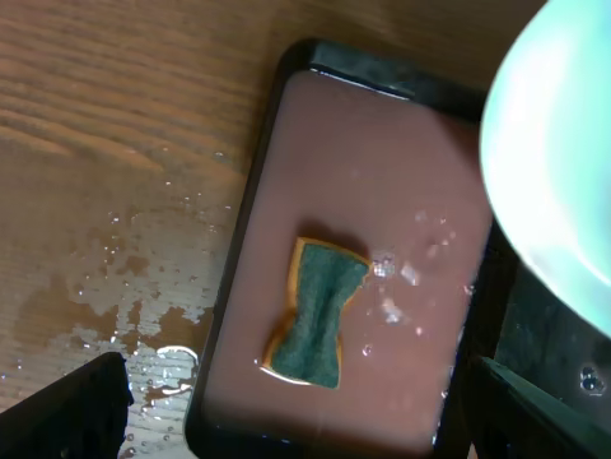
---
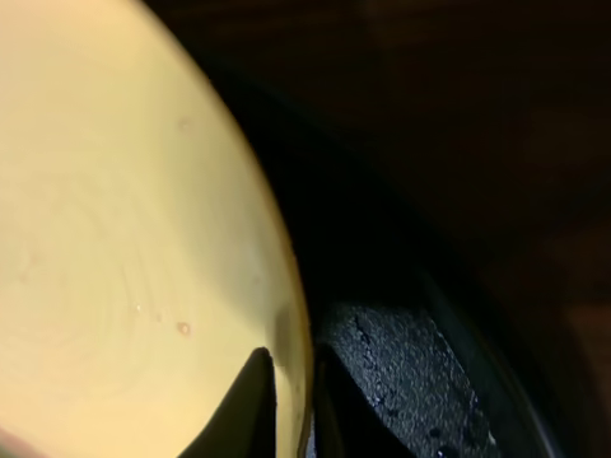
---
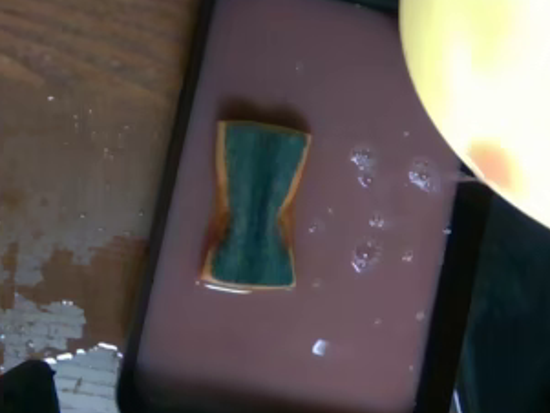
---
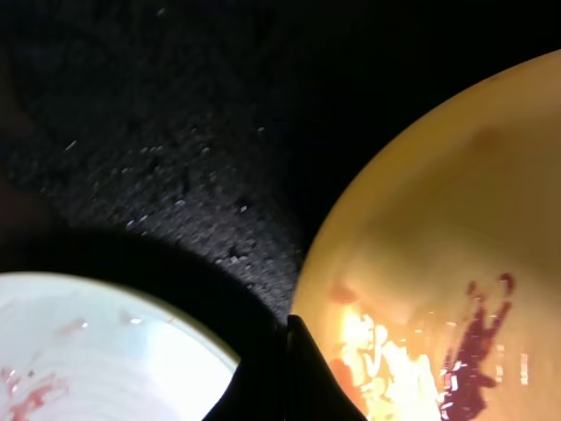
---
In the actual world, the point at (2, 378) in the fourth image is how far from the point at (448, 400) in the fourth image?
Close to 156 millimetres.
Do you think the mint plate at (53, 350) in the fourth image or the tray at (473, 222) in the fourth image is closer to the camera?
The closer one is the tray.
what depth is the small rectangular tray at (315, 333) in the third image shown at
Estimated at 364 millimetres.
